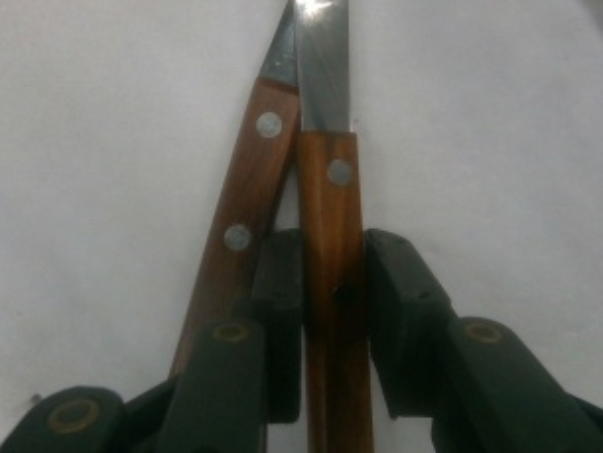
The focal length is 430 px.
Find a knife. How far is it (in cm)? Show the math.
Position in the image: (339, 442)
Opposite edges: (305, 235), (362, 233)
Span in the image = √((362 − 305)² + (235 − 233)²) = 57 px
True span ≈ 1.1 cm
Distance from the camera = focal length × true span / span in the image = 430 × 1.1 / 57 = 8.3 cm
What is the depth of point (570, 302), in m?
0.11
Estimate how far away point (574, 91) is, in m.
0.11
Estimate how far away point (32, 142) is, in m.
0.11
